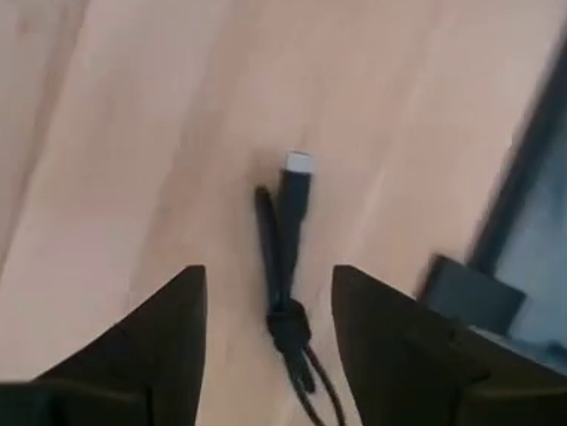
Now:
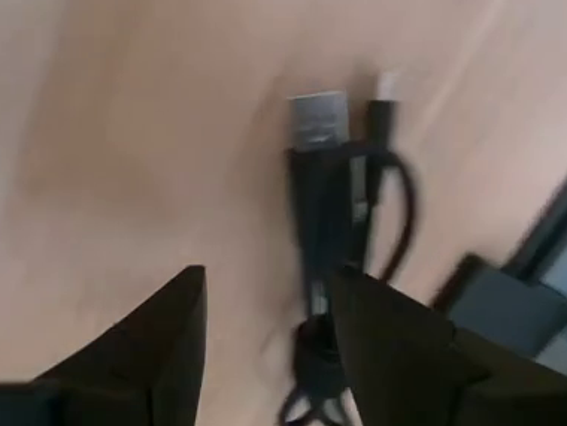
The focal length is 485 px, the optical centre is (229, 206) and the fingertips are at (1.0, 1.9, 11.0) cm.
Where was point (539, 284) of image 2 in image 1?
[495, 279]
